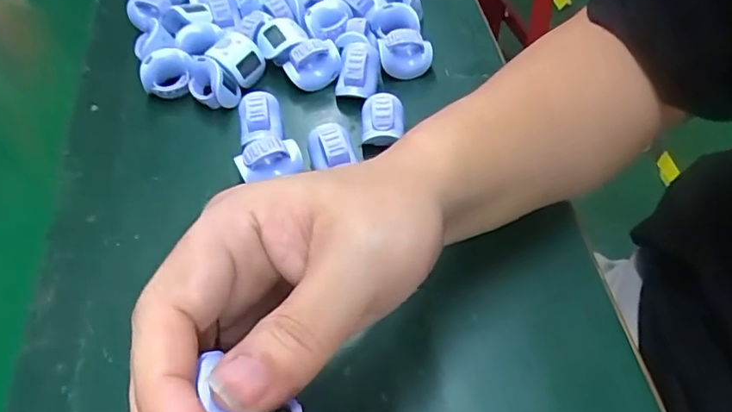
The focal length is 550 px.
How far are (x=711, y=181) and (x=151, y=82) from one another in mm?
436

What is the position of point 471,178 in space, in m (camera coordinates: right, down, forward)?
(0.047, -0.012, 0.247)

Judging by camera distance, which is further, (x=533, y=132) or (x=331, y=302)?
(x=533, y=132)

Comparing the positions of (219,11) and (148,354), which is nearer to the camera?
(148,354)

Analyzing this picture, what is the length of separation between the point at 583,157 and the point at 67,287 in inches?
12.47

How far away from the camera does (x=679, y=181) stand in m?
0.47

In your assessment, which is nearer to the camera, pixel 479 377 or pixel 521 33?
pixel 479 377

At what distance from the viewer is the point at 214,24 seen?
0.42 metres

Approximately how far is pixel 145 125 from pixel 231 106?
7.1 cm

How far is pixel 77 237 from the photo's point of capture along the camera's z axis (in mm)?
344

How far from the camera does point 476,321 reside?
11.97 inches

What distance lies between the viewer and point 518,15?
3.738 feet

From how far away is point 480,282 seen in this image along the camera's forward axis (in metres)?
0.31

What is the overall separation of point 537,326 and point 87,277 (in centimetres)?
26.7

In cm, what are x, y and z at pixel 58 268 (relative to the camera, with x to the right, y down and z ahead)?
(-18.9, 3.8, 33.1)

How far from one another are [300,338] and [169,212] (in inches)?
8.93

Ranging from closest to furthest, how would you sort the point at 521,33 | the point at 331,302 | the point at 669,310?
the point at 331,302, the point at 669,310, the point at 521,33

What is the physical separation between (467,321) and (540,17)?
102.8 centimetres

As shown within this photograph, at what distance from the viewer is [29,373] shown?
29.6cm

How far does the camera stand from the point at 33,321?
0.31 meters

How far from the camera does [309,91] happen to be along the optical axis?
16.43 inches

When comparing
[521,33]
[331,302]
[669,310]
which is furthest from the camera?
[521,33]

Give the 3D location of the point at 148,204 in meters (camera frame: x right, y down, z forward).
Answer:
(-0.145, -0.001, 0.362)
